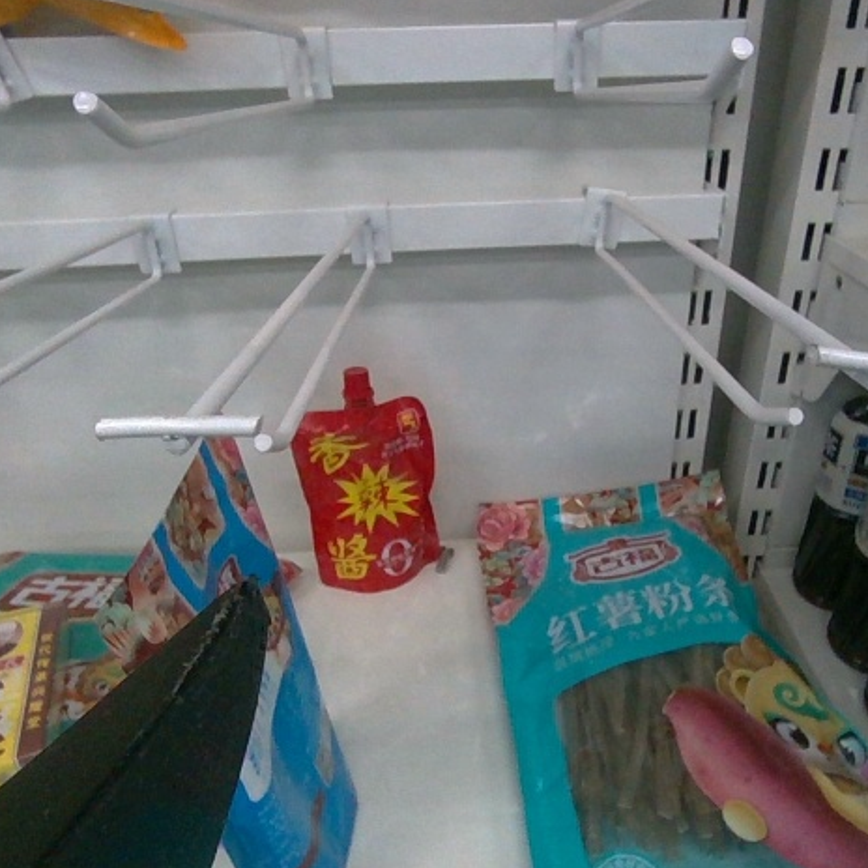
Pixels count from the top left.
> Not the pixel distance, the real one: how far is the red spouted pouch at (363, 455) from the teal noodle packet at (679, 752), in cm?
~27.7 cm
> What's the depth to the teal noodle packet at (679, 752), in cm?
~39.0 cm
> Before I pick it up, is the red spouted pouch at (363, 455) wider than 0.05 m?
yes
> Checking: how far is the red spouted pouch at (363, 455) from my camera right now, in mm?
~524 mm
